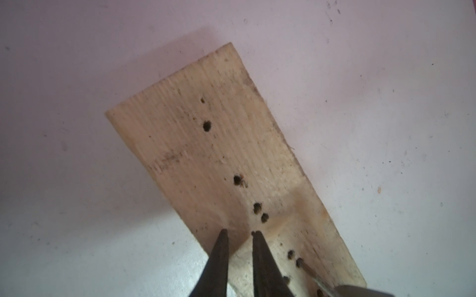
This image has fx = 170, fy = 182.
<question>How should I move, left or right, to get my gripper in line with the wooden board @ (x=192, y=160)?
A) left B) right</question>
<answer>A</answer>
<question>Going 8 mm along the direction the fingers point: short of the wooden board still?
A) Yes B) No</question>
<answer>A</answer>
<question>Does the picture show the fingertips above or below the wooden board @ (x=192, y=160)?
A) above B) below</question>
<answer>B</answer>
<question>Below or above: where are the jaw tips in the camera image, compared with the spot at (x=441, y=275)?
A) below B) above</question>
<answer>B</answer>
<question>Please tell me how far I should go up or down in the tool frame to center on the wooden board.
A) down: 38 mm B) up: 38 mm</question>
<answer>B</answer>
